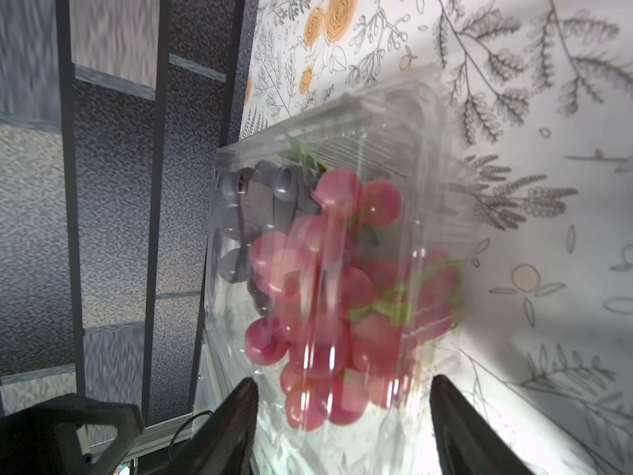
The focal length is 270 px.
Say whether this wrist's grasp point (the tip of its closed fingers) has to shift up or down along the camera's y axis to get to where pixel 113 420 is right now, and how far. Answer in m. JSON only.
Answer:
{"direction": "down", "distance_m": 0.044}

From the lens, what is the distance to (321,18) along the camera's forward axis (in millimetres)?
217

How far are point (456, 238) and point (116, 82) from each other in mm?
443

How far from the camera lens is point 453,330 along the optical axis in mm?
115

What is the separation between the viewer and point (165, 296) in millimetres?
504

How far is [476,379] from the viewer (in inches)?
4.16

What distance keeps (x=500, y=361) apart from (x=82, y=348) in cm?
60.4

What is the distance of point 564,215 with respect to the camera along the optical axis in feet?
0.27

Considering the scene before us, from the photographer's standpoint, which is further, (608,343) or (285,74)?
(285,74)

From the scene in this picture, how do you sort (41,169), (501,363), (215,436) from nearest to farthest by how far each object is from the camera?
1. (215,436)
2. (501,363)
3. (41,169)

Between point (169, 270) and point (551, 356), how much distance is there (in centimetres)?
52.6

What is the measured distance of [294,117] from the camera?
9.44 inches

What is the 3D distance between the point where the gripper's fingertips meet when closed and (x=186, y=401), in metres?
0.67

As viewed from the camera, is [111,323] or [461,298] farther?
[111,323]

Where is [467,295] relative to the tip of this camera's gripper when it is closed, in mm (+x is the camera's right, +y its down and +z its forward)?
(57, -28, 16)

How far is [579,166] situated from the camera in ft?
0.26

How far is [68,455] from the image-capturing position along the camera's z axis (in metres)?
0.16

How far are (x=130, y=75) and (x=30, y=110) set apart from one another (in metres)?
0.11

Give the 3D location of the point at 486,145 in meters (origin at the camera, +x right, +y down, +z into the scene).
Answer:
(0.071, -0.036, 0.105)

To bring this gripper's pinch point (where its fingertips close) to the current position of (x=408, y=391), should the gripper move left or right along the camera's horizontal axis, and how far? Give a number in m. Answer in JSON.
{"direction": "right", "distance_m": 0.032}

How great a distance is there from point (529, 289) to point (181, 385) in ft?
2.25

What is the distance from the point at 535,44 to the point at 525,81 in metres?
0.01

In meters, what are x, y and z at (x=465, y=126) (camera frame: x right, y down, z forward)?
(0.067, -0.046, 0.113)

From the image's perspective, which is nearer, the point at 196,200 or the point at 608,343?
the point at 608,343

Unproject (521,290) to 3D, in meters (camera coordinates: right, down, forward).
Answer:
(0.077, 0.018, 0.093)

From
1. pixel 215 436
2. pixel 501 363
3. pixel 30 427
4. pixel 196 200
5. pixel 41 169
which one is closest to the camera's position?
pixel 215 436

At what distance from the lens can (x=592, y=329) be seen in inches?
3.00
